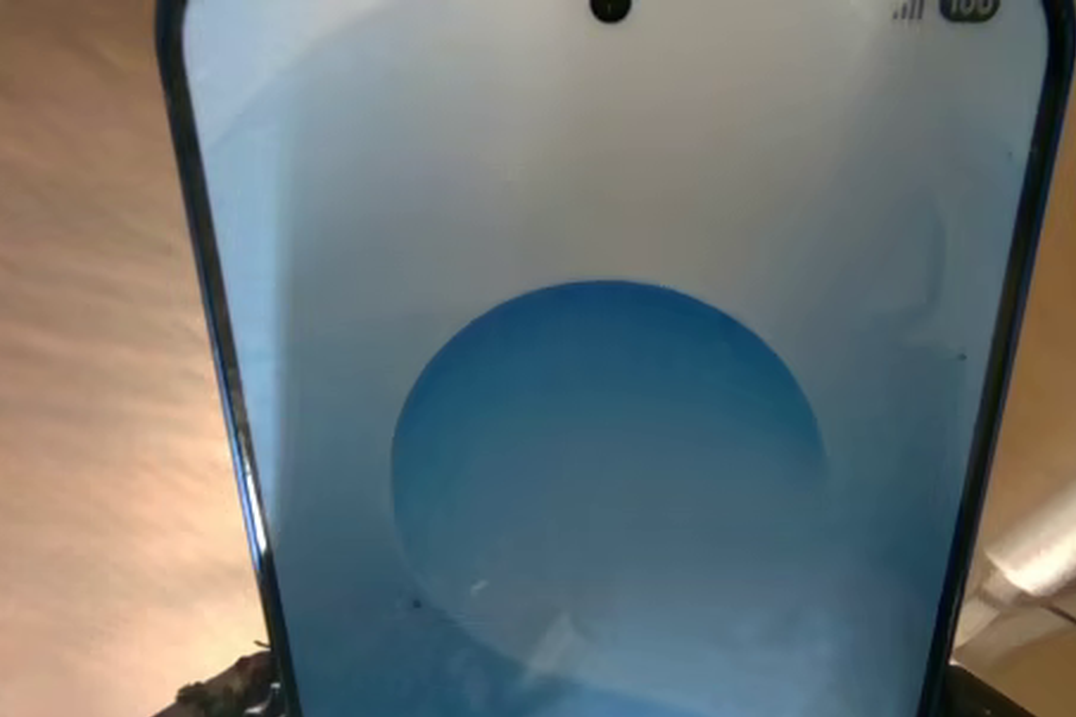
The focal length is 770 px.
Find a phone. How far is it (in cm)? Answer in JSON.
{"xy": [614, 236], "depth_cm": 6.9}
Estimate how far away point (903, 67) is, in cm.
6.3
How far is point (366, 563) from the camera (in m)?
0.081
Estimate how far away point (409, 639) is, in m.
0.084
